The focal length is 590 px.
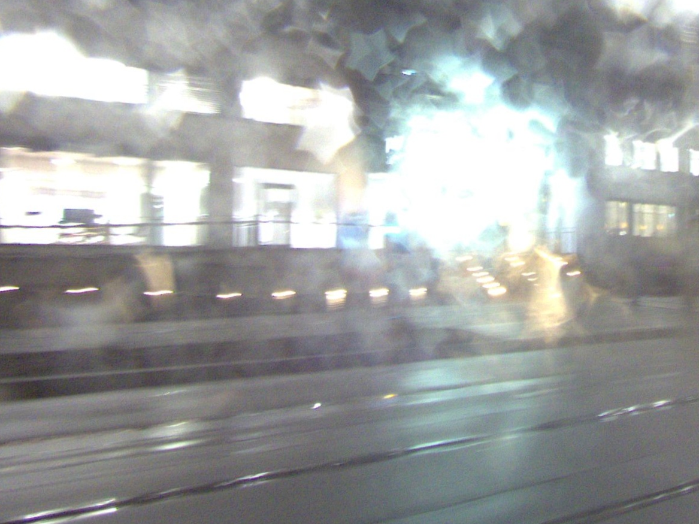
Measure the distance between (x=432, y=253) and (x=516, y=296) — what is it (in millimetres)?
3827

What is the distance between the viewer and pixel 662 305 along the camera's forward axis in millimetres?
14398

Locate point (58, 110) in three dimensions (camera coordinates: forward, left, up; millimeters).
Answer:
(18842, 8649, 4402)

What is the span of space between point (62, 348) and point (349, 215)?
14.8 meters

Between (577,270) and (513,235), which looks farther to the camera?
(513,235)

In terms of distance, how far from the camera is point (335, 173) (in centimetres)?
2235

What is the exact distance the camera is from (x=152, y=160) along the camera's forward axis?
65.7ft

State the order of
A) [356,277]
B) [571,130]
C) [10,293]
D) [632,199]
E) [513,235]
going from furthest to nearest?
[632,199] → [571,130] → [513,235] → [356,277] → [10,293]

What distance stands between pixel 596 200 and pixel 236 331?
22.9m

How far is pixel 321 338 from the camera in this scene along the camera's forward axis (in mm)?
9377

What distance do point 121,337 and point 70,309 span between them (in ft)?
12.4

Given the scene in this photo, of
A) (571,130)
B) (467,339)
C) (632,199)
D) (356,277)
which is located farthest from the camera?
(632,199)

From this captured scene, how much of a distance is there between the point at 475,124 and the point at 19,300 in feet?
60.6

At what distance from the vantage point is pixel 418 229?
20.8 metres

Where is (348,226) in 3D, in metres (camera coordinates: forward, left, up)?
(22.67, -0.02, 1.30)

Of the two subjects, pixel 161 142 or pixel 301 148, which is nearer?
pixel 161 142

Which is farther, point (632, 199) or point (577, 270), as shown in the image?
point (632, 199)

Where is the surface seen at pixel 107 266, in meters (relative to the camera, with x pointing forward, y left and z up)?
(15.59, 5.96, -0.11)

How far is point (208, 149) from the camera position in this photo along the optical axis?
20592 millimetres

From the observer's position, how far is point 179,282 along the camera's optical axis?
639 inches

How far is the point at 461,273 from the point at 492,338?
26.2 feet

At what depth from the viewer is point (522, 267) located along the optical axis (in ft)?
62.0

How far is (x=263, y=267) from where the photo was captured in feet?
56.2
